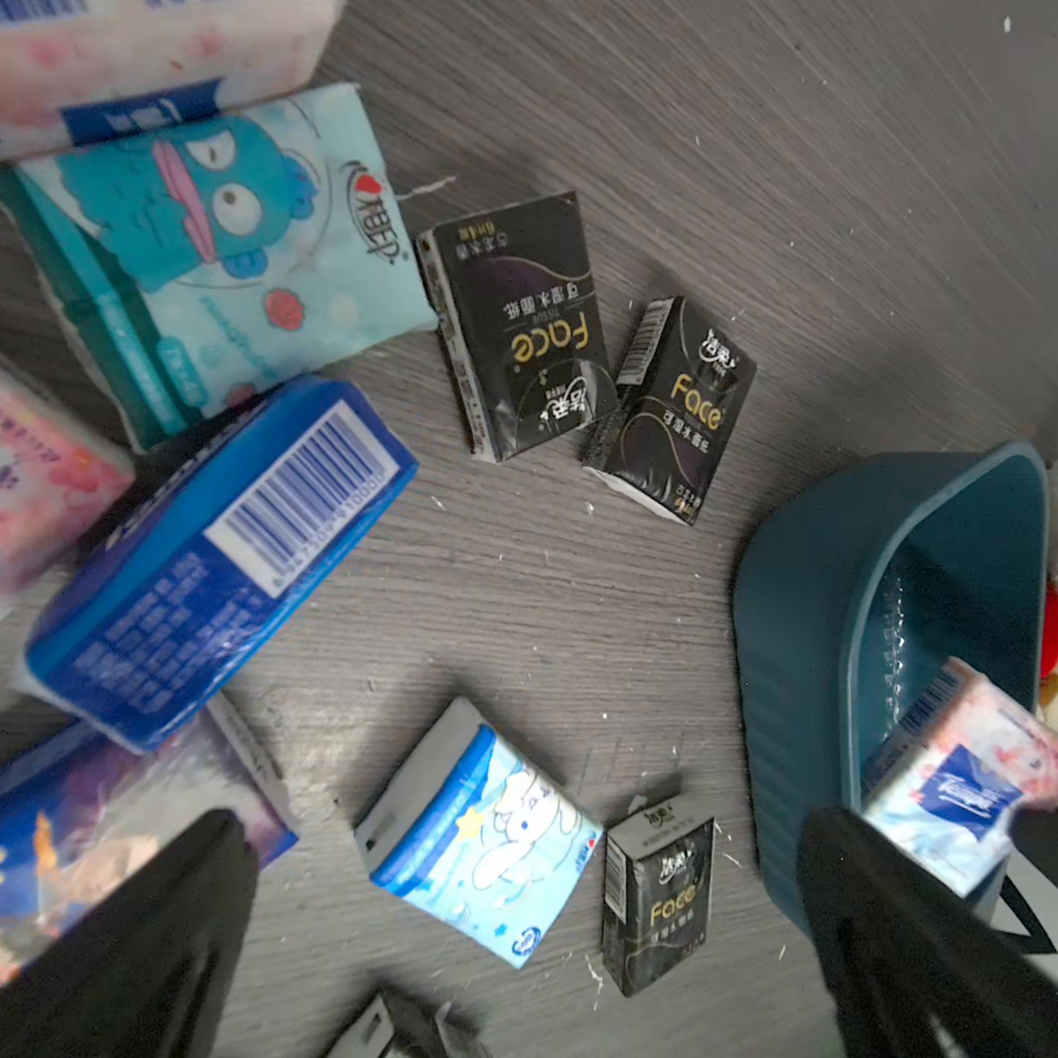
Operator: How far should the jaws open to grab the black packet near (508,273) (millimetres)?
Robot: 47 mm
